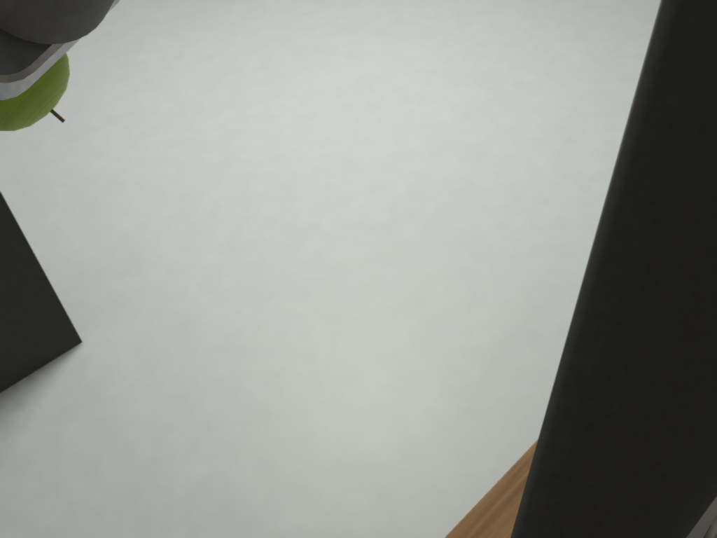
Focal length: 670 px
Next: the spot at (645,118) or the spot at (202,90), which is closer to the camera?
The spot at (645,118)
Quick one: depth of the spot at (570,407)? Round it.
Roughly 21 cm
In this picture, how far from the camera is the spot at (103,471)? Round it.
Roughly 128 cm
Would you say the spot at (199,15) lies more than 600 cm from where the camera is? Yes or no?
No
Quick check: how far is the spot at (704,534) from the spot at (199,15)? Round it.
Roughly 258 cm
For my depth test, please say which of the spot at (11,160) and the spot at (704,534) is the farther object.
The spot at (11,160)
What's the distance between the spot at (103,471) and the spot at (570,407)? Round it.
Roughly 126 cm
